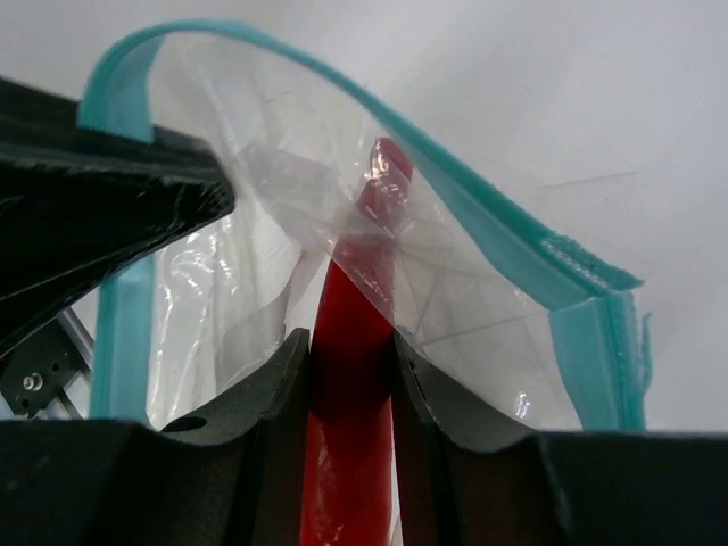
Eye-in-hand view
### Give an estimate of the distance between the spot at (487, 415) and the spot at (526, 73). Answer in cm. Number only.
24.1

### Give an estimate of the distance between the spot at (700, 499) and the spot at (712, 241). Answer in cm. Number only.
25.0

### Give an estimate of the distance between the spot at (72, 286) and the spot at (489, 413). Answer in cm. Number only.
8.8

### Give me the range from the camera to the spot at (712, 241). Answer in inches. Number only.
8.8

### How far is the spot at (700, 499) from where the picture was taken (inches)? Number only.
1.2

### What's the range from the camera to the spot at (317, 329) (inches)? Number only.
5.1

